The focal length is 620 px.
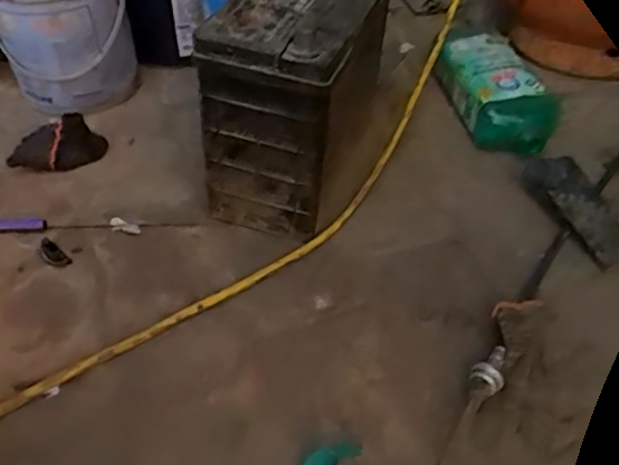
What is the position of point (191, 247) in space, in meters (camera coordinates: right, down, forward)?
(-0.121, 0.015, 0.636)

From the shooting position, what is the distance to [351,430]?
0.493 metres

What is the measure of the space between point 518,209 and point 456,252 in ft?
0.276

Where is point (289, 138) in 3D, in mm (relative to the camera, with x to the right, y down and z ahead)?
(-17, -82, 543)

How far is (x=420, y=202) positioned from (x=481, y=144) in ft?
0.396

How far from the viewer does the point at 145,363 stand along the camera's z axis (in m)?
0.543

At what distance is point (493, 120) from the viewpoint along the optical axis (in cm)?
69.7

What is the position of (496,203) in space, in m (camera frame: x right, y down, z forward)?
(0.196, -0.030, 0.652)

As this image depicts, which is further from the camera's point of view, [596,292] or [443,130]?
[443,130]

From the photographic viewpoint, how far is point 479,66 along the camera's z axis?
28.77 inches

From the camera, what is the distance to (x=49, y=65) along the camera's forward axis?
2.444 ft

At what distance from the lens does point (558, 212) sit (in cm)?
63.7

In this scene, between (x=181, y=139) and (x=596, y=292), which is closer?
(x=596, y=292)

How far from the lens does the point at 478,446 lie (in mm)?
470

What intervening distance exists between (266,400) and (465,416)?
16.0 cm

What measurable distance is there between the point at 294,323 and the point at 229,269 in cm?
9.0

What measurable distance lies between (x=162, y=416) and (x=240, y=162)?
0.235m

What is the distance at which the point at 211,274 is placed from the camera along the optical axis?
60.4cm

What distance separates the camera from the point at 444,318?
563 millimetres

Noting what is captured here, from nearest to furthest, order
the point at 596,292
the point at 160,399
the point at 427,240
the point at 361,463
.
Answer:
1. the point at 361,463
2. the point at 160,399
3. the point at 596,292
4. the point at 427,240

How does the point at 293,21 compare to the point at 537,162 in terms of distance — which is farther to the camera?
the point at 537,162

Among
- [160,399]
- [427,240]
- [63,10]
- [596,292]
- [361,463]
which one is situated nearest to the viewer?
[361,463]

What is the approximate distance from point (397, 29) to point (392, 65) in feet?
0.286
